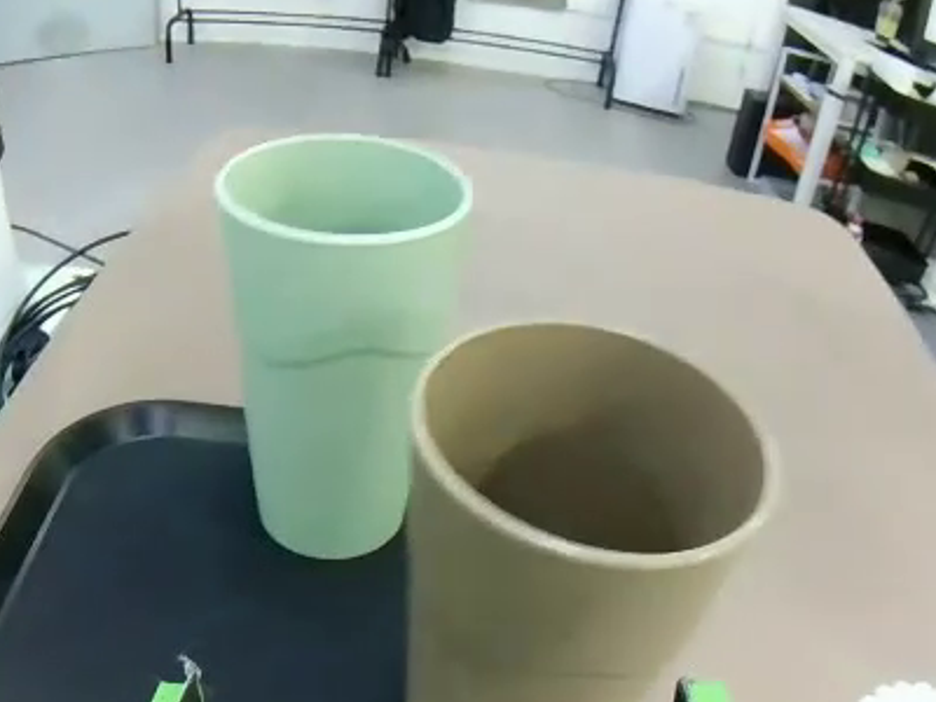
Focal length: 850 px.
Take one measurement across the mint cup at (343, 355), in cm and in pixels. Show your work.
Actual size: about 17.1 cm
Edge pixels: (343, 134), (343, 558)
Size in the image = 558 - 134 = 424 px
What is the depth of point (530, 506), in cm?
25.7
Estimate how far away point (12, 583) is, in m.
0.327
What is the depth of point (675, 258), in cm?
60.1
